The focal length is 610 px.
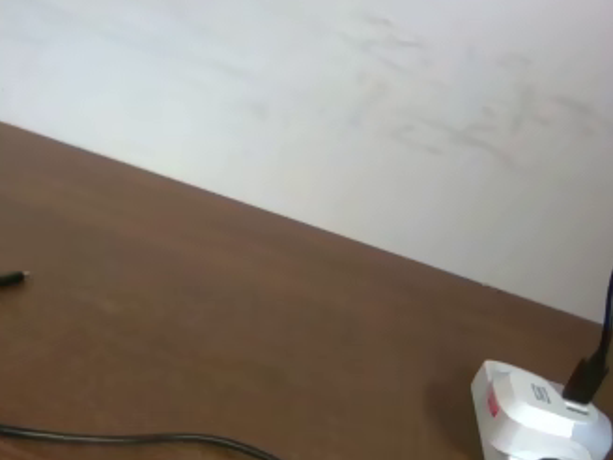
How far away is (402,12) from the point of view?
21.88 inches

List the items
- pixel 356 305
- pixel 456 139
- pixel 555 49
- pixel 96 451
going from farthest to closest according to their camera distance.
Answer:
pixel 456 139 → pixel 555 49 → pixel 356 305 → pixel 96 451

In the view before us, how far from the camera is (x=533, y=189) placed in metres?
0.61

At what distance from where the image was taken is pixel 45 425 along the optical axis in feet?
0.97

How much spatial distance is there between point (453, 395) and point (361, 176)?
0.25 metres

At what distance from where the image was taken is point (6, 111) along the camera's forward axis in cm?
61.8

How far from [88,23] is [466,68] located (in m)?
0.36

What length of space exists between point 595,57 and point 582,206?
13.8cm

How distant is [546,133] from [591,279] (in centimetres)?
16.2

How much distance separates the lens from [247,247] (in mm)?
551

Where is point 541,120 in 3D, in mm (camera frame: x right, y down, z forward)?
(211, -99, 583)

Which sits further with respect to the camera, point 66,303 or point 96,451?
point 66,303

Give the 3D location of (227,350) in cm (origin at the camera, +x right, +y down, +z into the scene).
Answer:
(-5.5, 8.2, 40.6)

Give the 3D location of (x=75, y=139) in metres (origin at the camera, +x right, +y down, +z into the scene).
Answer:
(-0.245, -0.096, 0.625)

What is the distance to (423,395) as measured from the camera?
43.6cm

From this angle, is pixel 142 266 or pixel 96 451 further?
pixel 142 266

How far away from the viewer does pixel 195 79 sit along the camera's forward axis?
59.3 cm

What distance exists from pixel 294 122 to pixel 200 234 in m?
0.15

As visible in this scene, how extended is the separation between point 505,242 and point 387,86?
0.20 metres

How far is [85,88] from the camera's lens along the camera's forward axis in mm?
604

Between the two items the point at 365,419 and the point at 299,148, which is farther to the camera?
the point at 299,148

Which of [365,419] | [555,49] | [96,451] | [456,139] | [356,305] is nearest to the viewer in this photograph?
[96,451]

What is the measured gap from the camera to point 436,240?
25.14 inches
